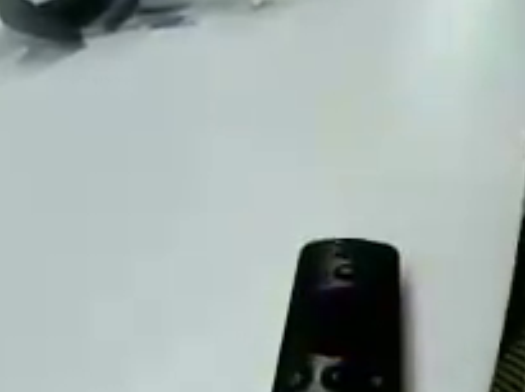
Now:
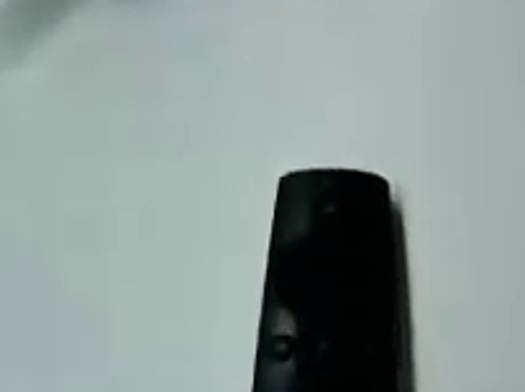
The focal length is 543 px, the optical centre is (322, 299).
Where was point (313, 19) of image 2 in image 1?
[36, 124]
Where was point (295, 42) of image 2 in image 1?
[10, 137]
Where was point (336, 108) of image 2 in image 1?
out of view
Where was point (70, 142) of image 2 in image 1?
out of view
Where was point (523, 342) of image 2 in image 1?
out of view
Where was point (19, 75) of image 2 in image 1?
out of view
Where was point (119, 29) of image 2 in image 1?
out of view
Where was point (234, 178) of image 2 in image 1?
out of view
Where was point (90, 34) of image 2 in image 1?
out of view
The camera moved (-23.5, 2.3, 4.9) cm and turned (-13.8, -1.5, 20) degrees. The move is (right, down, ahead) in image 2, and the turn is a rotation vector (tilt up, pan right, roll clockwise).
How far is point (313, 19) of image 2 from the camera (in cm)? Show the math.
Same point in image 1: (36, 124)
Lens distortion: too large to triangulate
Depth by eye ≈ 26.0 cm
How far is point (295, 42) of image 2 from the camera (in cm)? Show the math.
Same point in image 1: (10, 137)
Lens distortion: too large to triangulate
Depth by eye ≈ 25.2 cm
